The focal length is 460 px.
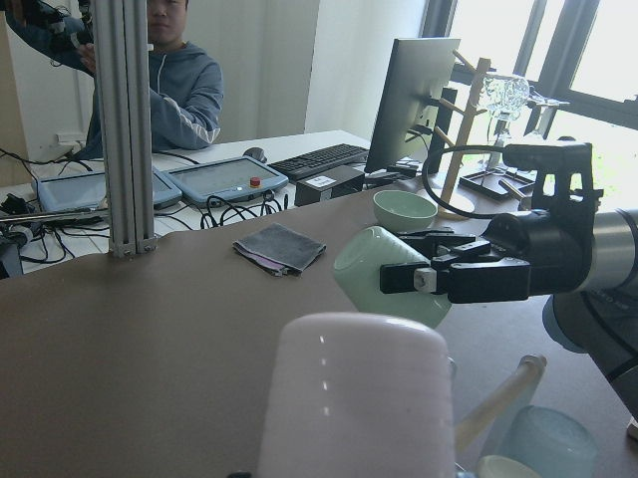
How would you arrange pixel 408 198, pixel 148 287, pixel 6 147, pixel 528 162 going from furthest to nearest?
pixel 6 147 > pixel 408 198 > pixel 148 287 > pixel 528 162

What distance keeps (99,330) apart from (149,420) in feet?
0.544

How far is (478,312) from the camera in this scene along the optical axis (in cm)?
74.2

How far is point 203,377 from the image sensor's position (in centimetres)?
54.6

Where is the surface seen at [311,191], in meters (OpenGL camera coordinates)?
(-0.021, 0.132, -1.218)

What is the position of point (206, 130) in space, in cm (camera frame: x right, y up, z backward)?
(-38.1, 37.5, -156.7)

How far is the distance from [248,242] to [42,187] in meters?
0.597

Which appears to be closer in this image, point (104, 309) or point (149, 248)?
point (104, 309)

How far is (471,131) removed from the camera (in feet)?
3.388

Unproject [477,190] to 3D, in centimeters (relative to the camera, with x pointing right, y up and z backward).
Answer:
(42.2, 13.7, -124.3)

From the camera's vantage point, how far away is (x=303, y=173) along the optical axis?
54.82 inches

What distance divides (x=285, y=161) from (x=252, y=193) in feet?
1.016

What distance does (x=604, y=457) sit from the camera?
1.704 ft

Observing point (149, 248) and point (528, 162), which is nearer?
point (528, 162)

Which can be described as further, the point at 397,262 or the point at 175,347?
the point at 175,347

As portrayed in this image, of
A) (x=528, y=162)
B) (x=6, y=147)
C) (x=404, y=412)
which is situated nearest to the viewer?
(x=404, y=412)

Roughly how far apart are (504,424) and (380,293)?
0.155 metres

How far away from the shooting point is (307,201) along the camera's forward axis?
1229 millimetres

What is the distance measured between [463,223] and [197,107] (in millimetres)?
984

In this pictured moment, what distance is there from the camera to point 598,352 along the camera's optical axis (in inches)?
17.54

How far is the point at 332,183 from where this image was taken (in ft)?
4.106

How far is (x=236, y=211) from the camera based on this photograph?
111.8cm

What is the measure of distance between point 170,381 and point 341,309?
270mm
